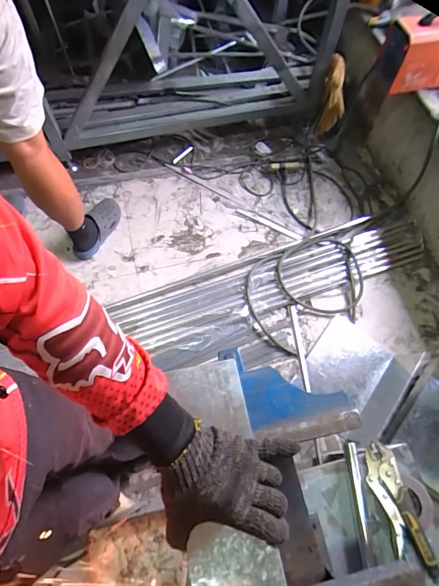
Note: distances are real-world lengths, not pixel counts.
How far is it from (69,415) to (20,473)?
0.151 metres

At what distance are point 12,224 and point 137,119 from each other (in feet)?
4.761

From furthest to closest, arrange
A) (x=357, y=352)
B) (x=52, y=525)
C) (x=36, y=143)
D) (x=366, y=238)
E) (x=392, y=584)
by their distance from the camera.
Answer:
(x=366, y=238)
(x=357, y=352)
(x=36, y=143)
(x=52, y=525)
(x=392, y=584)

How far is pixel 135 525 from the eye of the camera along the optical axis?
2.074ft

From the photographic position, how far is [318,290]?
138.2cm

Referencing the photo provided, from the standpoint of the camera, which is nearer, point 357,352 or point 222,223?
point 357,352

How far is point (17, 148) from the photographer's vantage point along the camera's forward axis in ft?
3.280

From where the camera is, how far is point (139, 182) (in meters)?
1.613

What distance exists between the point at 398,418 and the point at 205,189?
3.833ft

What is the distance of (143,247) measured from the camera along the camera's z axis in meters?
1.500

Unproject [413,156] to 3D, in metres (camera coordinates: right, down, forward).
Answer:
(0.793, -0.556, 1.462)

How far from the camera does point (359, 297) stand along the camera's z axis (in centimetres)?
136.4

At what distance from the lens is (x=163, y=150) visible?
1702 millimetres

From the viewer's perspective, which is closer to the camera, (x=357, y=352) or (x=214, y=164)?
(x=357, y=352)

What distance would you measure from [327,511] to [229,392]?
0.356m

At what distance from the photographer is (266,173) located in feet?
5.334

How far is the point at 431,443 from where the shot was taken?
1.078 m

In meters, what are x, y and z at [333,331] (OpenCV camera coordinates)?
(0.425, 0.145, 1.336)

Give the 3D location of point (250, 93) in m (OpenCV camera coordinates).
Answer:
(0.145, -0.929, 1.665)

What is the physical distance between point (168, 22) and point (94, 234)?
3.423 feet

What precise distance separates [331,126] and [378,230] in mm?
531

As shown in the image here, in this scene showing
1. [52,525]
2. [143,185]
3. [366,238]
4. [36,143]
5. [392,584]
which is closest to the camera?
[392,584]

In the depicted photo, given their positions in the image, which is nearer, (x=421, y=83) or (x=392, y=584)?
(x=392, y=584)
